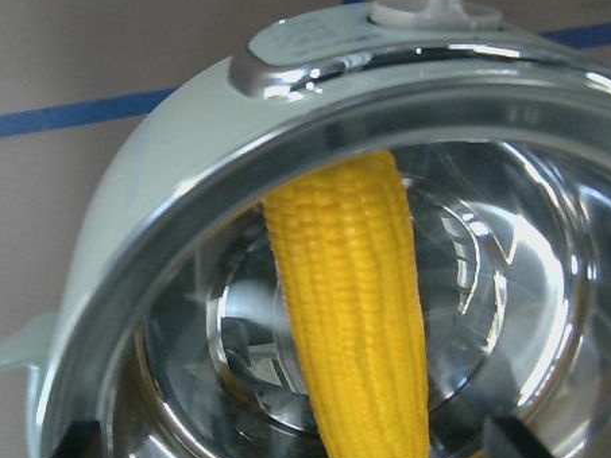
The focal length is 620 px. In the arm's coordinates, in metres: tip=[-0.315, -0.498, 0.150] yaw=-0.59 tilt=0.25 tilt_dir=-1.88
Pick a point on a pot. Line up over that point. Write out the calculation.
Pot: at (488, 136)
Going straight down, the gripper lands at: (244, 226)
Gap right in the picture ≈ 0.054 m
Gap up in the picture ≈ 0.072 m
Picture right, in the arm's axes = (cos(yaw), sin(yaw)) = (cos(-0.59), sin(-0.59)) = (0.831, -0.556)
Picture up, in the arm's axes = (-sin(yaw), cos(yaw)) = (0.556, 0.831)
Move = gap right × picture right + gap up × picture up = 0.054 × (0.831, -0.556) + 0.072 × (0.556, 0.831) = (0.085, 0.030) m
New position = tip + move = (-0.315, -0.498) + (0.085, 0.030) = (-0.230, -0.468) m
Length of the move = √(0.085² + 0.030²) = 0.090 m
Lined up before moving (within 0.02 m)? 0.090 ≥ 0.02, so no
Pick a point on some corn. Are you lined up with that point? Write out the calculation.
Corn: at (339, 228)
Going straight down, the gripper lands at: (244, 226)
Gap right in the picture ≈ 0.023 m
Gap up in the picture ≈ 0.036 m
Picture right, in the arm's axes = (cos(yaw), sin(yaw)) = (cos(-0.59), sin(-0.59)) = (0.831, -0.556)
Picture up, in the arm's axes = (-sin(yaw), cos(yaw)) = (0.556, 0.831)
Move = gap right × picture right + gap up × picture up = 0.023 × (0.831, -0.556) + 0.036 × (0.556, 0.831) = (0.039, 0.017) m
New position = tip + move = (-0.315, -0.498) + (0.039, 0.017) = (-0.276, -0.481) m
Length of the move = √(0.039² + 0.017²) = 0.043 m
Lined up (within 0.02 m)? 0.043 ≥ 0.02, so no
